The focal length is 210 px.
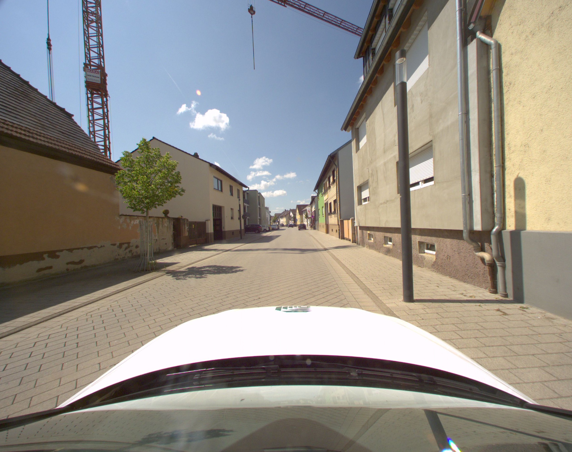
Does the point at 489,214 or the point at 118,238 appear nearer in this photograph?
the point at 489,214

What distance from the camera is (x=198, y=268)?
760cm

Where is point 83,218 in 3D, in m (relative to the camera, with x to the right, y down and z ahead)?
(-7.99, -0.23, 8.27)

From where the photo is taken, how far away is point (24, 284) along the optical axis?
602 cm

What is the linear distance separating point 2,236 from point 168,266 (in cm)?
426

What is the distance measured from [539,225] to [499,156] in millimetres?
1336

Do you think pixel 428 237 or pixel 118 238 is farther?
pixel 118 238

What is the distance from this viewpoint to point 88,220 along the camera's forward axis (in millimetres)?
8510

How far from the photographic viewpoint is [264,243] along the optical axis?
1688 centimetres

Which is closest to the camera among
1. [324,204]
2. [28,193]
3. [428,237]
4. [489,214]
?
[489,214]

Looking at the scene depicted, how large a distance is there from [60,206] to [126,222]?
2.88 metres

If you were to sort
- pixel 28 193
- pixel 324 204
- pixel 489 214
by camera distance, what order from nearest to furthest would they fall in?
pixel 489 214, pixel 28 193, pixel 324 204

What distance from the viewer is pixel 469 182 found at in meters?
4.20

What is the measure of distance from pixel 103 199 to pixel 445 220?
12380 millimetres

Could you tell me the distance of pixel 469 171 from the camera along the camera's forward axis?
4187 mm

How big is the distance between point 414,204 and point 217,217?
19.6m

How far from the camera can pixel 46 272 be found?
23.0 ft

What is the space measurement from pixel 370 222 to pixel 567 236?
7.23m

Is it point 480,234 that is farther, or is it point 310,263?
point 310,263

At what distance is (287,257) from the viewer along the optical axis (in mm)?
9499

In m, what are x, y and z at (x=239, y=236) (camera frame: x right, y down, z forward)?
(-6.75, 1.51, 28.89)

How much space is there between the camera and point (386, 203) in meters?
8.20

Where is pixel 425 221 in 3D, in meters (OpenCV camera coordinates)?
(3.62, -0.07, 5.72)
